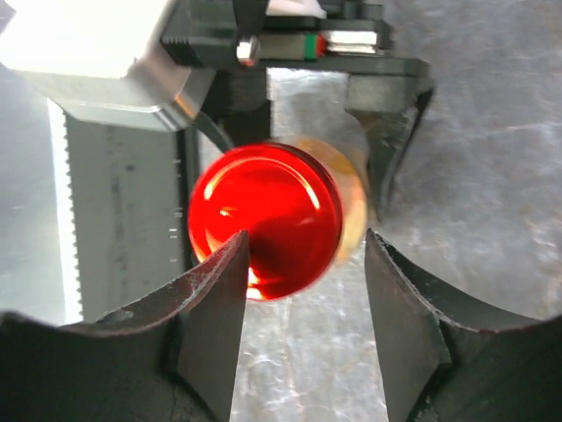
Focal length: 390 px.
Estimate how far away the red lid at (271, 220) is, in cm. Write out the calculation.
Physical size ~ 6.3 cm
Endpoints: (207, 171), (329, 264)
Size in pixels = sqrt((329 - 207)**2 + (264 - 171)**2) = 153 px
Distance = focal length * physical size / size in pixels = 390 * 6.3 / 153 = 16.1 cm
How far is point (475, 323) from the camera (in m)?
0.07
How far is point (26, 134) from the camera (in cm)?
35.8
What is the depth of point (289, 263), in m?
0.15
